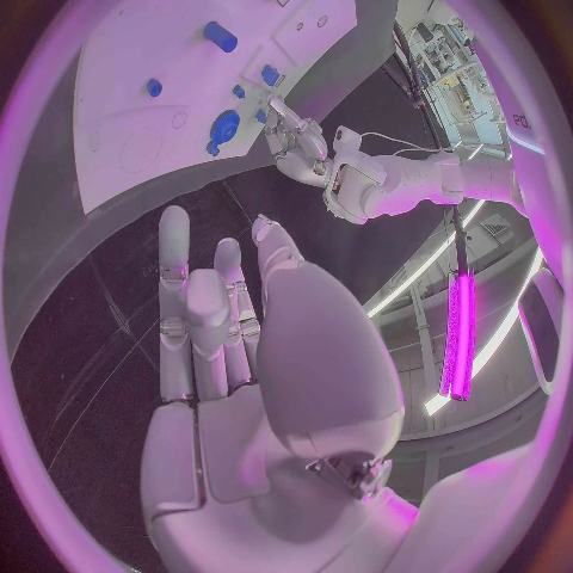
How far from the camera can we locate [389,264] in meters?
1.15

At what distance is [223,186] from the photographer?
105.3cm

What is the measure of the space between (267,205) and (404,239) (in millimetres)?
1091

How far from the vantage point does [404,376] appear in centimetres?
208.7

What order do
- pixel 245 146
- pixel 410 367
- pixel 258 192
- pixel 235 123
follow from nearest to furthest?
pixel 235 123
pixel 245 146
pixel 258 192
pixel 410 367

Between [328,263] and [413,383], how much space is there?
2.46 metres

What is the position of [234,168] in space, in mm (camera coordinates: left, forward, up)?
(146, 433, 289)

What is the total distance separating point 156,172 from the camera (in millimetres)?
194

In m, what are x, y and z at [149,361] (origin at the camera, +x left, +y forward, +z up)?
(0.585, 0.538, -0.267)

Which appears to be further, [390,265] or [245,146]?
[390,265]

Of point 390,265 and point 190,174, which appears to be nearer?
point 190,174

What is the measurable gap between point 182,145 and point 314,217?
0.95 meters

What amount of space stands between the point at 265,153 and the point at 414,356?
304.4cm

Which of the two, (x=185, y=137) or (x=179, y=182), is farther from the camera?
(x=179, y=182)

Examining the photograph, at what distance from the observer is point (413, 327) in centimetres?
219.2

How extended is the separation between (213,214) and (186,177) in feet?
2.38

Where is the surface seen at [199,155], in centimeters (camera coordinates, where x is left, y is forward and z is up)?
(16.5, 25.8, 20.9)

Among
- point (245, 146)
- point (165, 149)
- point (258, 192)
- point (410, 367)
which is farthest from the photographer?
point (410, 367)

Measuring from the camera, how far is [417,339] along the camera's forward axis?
81.10 inches

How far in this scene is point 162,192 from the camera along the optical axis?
25.1cm

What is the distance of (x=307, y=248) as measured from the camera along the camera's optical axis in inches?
45.18

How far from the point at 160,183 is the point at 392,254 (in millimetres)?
1431

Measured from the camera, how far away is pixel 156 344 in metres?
0.58
